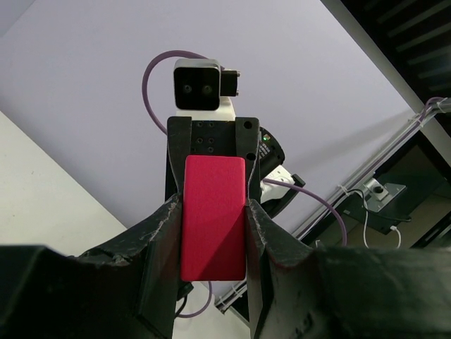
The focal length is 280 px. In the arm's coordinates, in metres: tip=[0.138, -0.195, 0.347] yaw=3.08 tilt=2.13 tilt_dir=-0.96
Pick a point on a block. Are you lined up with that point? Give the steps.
Block: at (213, 219)
Where the gripper would land if lowered vertically: below the picture
Error right in the picture ≈ 0.003 m
Error up in the picture ≈ -0.022 m, ignoring height (the point only appears above the landing spot because of the viewpoint)
Picture right, in the arm's axes = (cos(yaw), sin(yaw)) = (cos(3.08), sin(3.08)) = (-0.998, 0.062)
Picture up, in the arm's axes = (-sin(yaw), cos(yaw)) = (-0.062, -0.998)
Move = error right · picture right + error up · picture up = 0.003 · (-0.998, 0.062) + (-0.022) · (-0.062, -0.998) = (-0.002, 0.022) m
Goal = tip + move = (0.138, -0.195) + (-0.002, 0.022) = (0.136, -0.173) m
Distance to move = √((-0.002)² + 0.022²) = 0.022 m
Lined up (within 0.02 m)? 0.022 ≥ 0.02, so no
